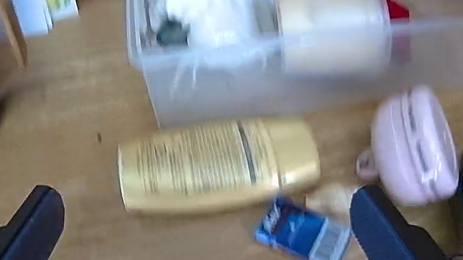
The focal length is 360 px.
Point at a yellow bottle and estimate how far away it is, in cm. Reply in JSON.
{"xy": [235, 163], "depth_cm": 17.4}
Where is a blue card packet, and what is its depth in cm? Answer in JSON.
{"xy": [291, 229], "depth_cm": 16.9}
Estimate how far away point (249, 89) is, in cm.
18.8
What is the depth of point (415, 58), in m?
0.19
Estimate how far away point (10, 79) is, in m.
0.20
